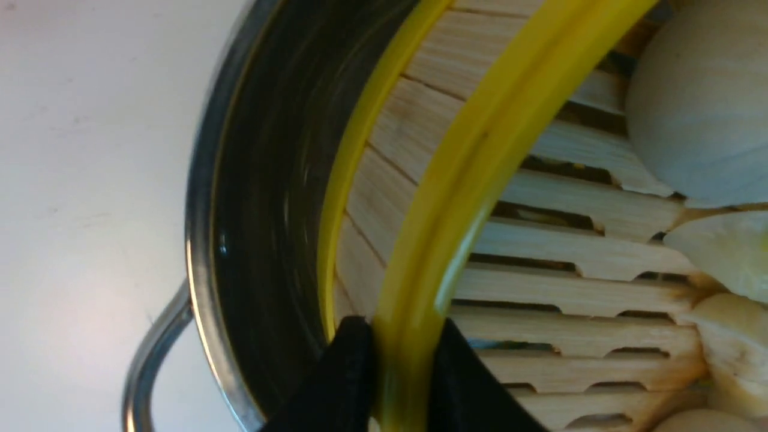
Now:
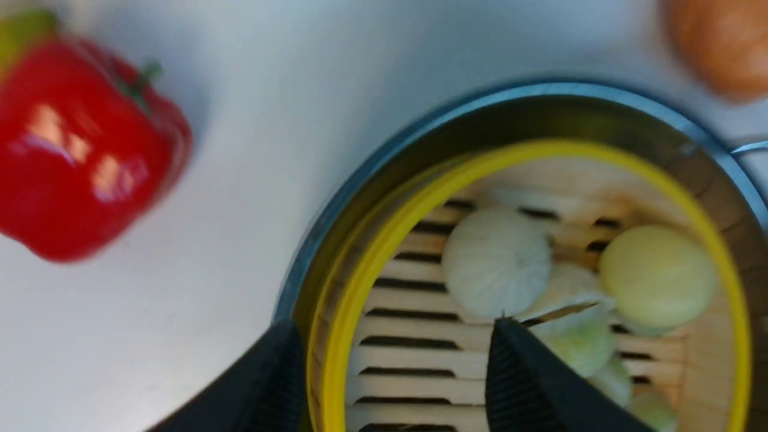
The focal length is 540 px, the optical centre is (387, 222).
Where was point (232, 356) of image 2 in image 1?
[168, 186]
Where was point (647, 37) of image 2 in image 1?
out of view
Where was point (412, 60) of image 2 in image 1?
out of view
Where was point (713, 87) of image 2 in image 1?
out of view
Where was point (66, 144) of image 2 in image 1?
out of view
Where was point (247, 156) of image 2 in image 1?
out of view
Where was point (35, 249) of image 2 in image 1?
out of view
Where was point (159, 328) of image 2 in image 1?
[66, 140]
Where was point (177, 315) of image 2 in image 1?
[92, 126]
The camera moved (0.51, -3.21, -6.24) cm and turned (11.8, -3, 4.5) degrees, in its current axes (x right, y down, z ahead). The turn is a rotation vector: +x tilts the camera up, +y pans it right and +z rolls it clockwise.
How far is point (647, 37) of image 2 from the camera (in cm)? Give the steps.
In image 1: out of view, so can't triangulate
Depth ≈ 31.6 cm
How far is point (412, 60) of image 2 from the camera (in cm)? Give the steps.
In image 1: out of view, so can't triangulate
Depth ≈ 28.9 cm
